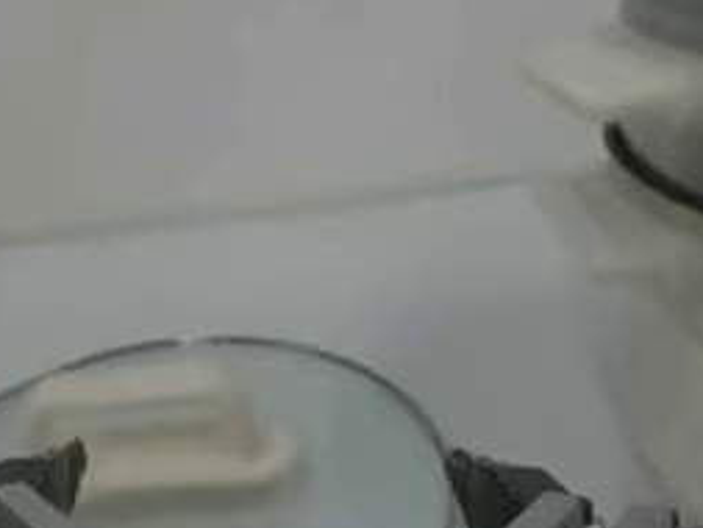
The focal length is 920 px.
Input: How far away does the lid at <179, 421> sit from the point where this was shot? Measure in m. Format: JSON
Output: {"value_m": 0.418}
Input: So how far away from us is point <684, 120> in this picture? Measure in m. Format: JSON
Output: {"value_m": 0.300}
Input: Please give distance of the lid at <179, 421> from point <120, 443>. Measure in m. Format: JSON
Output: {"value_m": 0.031}
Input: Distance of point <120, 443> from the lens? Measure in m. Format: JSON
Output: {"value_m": 0.422}
